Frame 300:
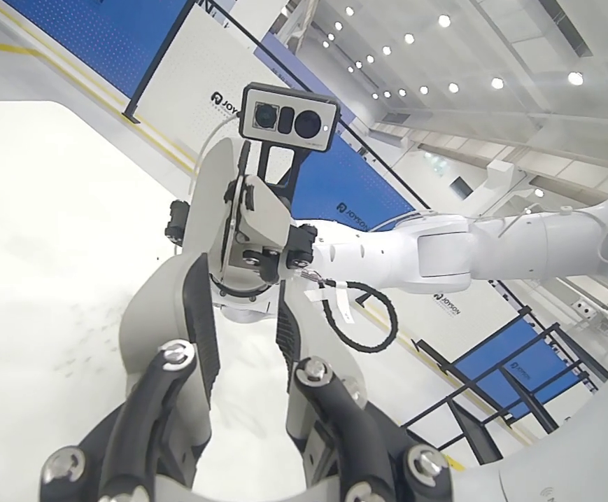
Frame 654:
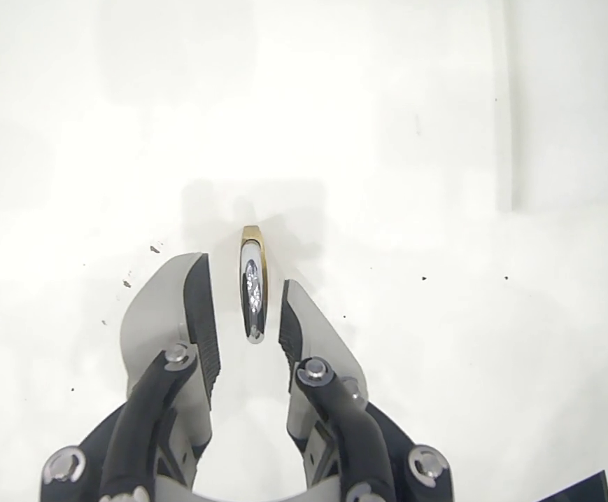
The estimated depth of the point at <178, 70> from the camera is 16 centimeters.
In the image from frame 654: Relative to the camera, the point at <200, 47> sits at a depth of 16 centimeters.
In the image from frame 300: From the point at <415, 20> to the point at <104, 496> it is 726 centimeters.
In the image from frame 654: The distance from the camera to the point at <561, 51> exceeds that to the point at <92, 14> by 3 centimeters.
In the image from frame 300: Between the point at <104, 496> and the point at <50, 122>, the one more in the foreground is the point at <104, 496>.
